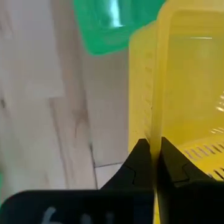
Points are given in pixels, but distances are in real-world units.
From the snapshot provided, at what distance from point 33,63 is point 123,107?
11.5cm

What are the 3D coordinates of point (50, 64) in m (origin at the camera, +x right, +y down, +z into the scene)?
(-0.071, -0.055, 0.242)

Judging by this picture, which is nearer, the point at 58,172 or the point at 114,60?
the point at 114,60

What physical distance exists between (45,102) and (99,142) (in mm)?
83

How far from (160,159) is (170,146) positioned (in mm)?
12

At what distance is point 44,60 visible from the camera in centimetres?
23.9

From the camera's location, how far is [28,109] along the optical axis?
0.26 metres

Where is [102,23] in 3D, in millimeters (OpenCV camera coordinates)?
(-10, -98, 224)

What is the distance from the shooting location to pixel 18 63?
235 mm

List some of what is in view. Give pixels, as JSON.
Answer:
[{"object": "yellow basket", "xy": [223, 93]}]

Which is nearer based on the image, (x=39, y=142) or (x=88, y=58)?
(x=88, y=58)

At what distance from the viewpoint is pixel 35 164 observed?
285mm

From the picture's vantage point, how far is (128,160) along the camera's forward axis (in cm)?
7.6

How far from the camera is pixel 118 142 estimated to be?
24.9 cm

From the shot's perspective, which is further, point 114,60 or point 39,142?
point 39,142

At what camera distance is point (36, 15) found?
221mm

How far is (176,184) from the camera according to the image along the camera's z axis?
2.32 inches

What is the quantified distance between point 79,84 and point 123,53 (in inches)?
2.87
